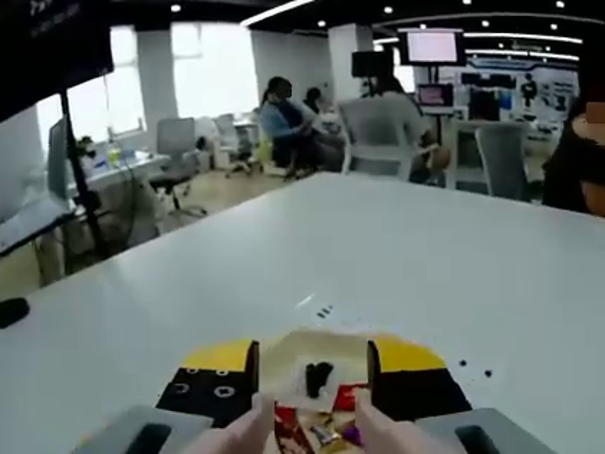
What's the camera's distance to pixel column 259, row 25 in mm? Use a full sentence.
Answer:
Looking through the camera, pixel column 259, row 25 is about 4880 mm away.
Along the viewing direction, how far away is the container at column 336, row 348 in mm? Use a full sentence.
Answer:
The camera's distance to the container at column 336, row 348 comes out to 319 mm.
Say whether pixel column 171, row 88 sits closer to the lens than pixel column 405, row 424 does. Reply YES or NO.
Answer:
NO
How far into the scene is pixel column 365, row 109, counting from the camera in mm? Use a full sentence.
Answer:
From the lens, pixel column 365, row 109 is about 1650 mm away.
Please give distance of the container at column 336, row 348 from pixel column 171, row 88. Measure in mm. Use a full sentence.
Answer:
As the crow flies, the container at column 336, row 348 to pixel column 171, row 88 is 5092 mm.
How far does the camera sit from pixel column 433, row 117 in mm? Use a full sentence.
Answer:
The depth of pixel column 433, row 117 is 2332 mm.
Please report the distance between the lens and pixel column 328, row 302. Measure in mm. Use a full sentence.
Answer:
Pixel column 328, row 302 sits 430 mm from the camera.
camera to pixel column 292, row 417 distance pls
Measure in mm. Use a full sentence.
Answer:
Pixel column 292, row 417 lies at roughly 244 mm from the camera.
